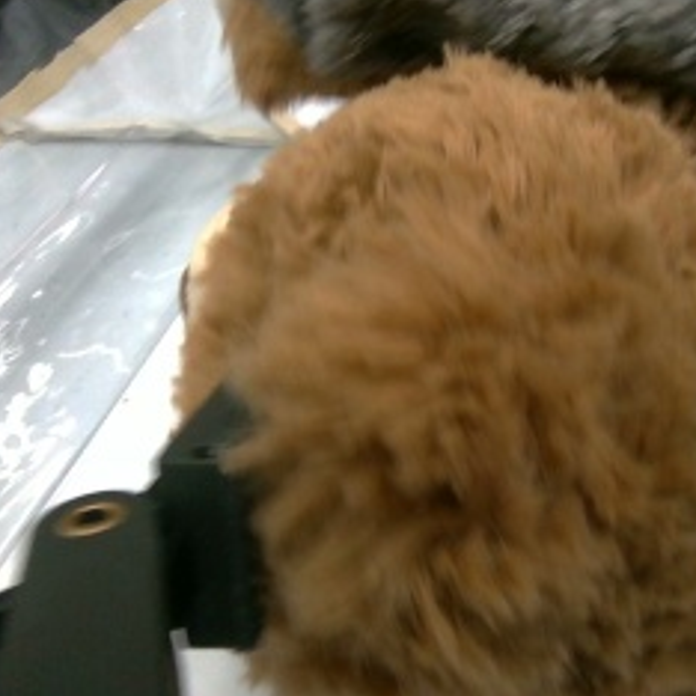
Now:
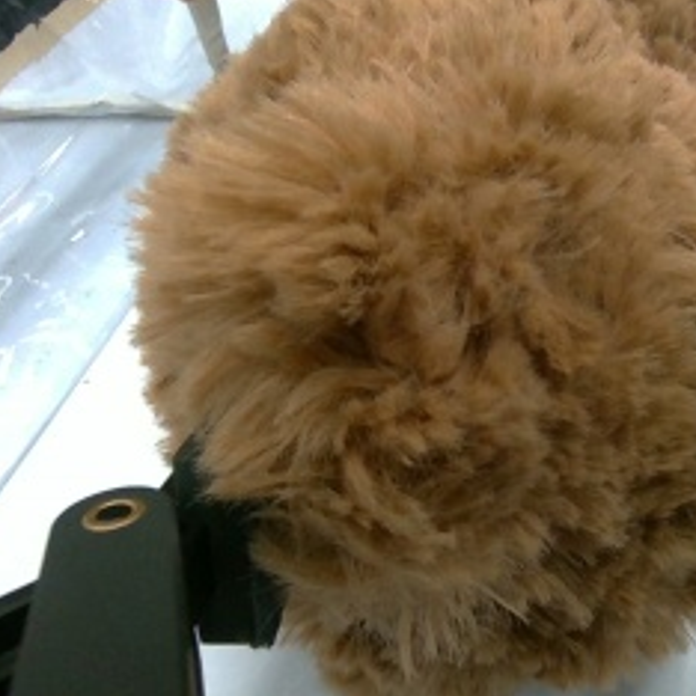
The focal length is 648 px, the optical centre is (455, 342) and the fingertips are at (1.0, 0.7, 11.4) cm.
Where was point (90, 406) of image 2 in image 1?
[130, 422]
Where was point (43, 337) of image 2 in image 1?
[83, 355]
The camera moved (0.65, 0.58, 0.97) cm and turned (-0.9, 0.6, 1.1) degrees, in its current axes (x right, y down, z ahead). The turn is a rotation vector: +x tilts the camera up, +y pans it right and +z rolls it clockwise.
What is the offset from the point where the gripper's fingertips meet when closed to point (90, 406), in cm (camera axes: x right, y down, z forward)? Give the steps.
In image 1: (130, 422)
Lens distortion: small
Without the rotation = (130, 422) rotated by (0.9, -0.6, -1.1) degrees = (124, 418)
Shift in x = 124 − 90 = 34 px
Pixels from centre = 124 − 455 = -331 px
Depth = (focal length × move right − pixels from centre × move ahead) / shift = (648 × 0.65 − (-331) × 0.97) / 34 = (421.2 − (-321.07)) / 34 = 742.27 / 34 = 21.8 cm
Right of the camera = (x − centre x) × depth / focal length = (90 − 455) × 21.8 / 648 = -12.3 cm
Down from the camera = (y − centre y) × depth / focal length = (406 − 342) × 21.8 / 648 = 2.2 cm
Offset = (right, down, depth) − fingertips = (-12.3, 2.2, 21.8) − (1.0, 0.7, 11.4) = (-13.3, 1.5, 10.4) cm
Would the fingertips close on that exact spot? no
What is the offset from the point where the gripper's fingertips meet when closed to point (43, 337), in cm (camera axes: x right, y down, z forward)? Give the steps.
In image 1: (83, 355)
Lens distortion: small
Without the rotation = (83, 355) rotated by (0.9, -0.6, -1.1) degrees = (74, 352)
Shift in x = 74 − 43 = 31 px
Pixels from centre = 74 − 455 = -381 px
Depth = (focal length × move right − pixels from centre × move ahead) / shift = (648 × 0.65 − (-381) × 0.97) / 31 = (421.2 − (-369.57)) / 31 = 790.77 / 31 = 25.5 cm
Right of the camera ≈ -16.4 cm
Down from the camera ≈ -0.2 cm
Offset = (right, down, depth) − fingertips = (-16.4, -0.2, 25.5) − (1.0, 0.7, 11.4) = (-17.4, -0.9, 14.1) cm
Would the fingertips close on that exact spot? no
